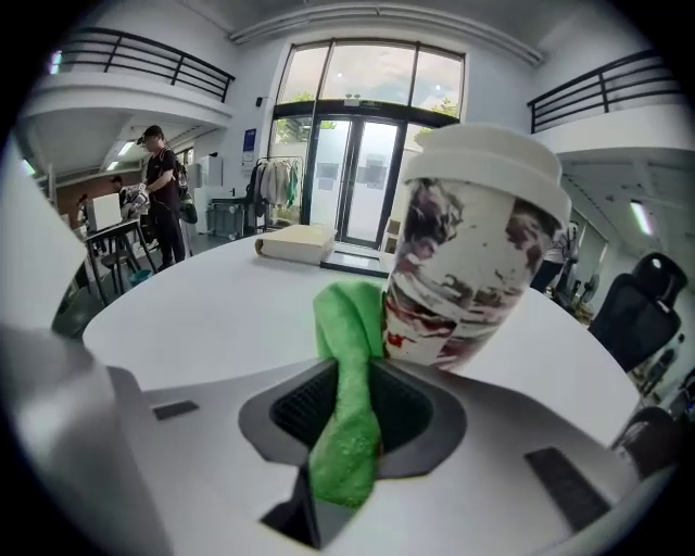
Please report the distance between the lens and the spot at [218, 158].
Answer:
8.0ft
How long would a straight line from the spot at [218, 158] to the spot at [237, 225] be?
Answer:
5.6ft
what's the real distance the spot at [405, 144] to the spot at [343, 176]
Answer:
4.1ft
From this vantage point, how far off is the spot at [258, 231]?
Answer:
10.1ft
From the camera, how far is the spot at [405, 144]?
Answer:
7.7ft
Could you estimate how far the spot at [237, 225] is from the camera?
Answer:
8.7ft
